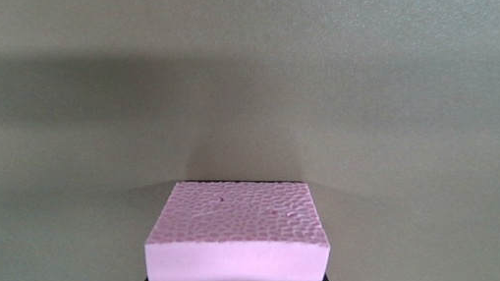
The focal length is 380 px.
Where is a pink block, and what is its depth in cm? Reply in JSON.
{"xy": [237, 251], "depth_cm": 12.1}
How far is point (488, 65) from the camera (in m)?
0.17
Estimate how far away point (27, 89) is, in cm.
16.8
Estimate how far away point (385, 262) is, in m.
0.19
